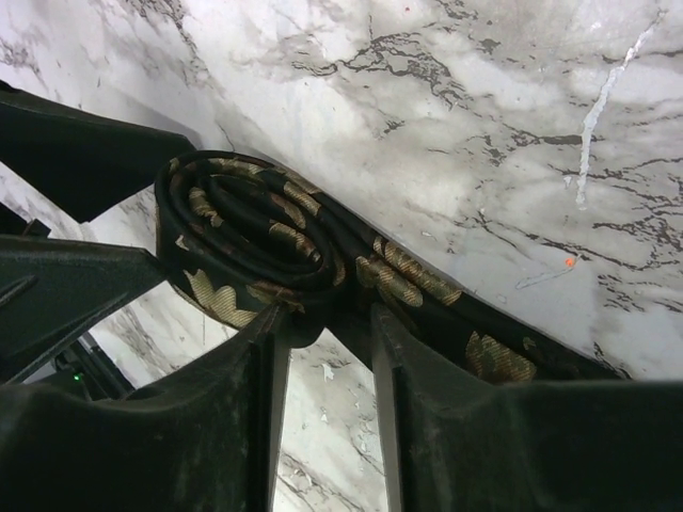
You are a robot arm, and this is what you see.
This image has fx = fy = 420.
distance, fingertips to the fabric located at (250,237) (m):
0.040
